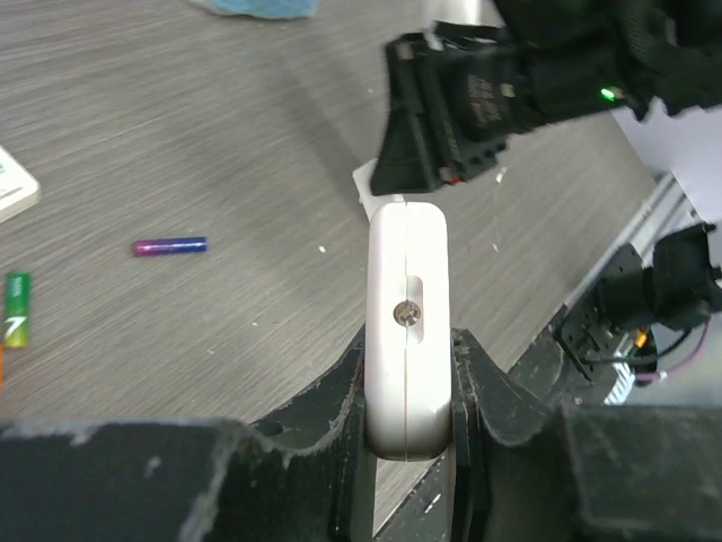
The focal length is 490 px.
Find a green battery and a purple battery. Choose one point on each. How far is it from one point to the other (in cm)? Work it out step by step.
Green battery: at (17, 281), depth ≈ 26.9 cm
Purple battery: at (150, 247), depth ≈ 31.3 cm
Difference across the image ≈ 5.4 cm
Depth difference = 31.3 - 26.9 = 4.4 cm
Total distance = √(difference across the image² + depth difference²) = √(5.4² + 4.4²) = 7.0 cm
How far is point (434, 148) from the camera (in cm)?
32.9
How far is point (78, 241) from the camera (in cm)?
29.9
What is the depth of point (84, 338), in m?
0.287
